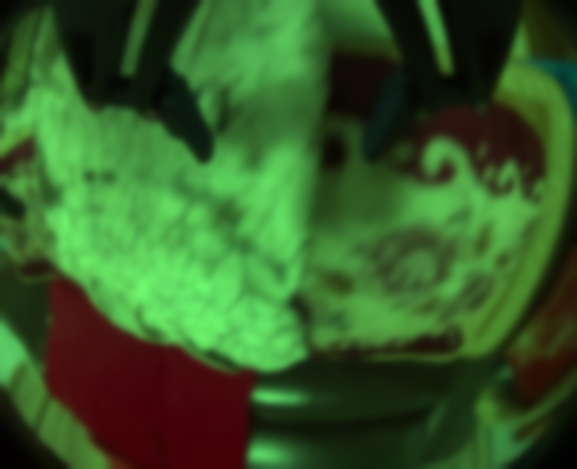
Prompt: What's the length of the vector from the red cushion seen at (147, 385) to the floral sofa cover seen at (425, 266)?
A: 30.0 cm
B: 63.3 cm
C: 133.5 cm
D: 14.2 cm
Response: B

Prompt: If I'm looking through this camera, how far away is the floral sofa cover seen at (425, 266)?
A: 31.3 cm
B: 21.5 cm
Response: B

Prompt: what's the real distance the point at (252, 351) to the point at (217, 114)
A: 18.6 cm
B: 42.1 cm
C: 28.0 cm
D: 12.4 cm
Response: C

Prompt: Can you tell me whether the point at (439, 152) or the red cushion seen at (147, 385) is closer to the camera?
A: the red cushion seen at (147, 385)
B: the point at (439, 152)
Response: B

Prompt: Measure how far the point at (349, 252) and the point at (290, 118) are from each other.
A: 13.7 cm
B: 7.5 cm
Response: A

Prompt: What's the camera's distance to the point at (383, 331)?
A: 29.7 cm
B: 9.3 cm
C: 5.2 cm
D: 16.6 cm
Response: A

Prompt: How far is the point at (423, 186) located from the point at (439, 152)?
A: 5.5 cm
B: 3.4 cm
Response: B

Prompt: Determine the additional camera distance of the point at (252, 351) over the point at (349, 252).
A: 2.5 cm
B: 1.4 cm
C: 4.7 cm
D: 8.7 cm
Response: C

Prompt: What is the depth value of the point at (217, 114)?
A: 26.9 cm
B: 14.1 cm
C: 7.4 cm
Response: B

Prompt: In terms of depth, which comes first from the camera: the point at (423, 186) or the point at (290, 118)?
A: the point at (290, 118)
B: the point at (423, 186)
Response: A

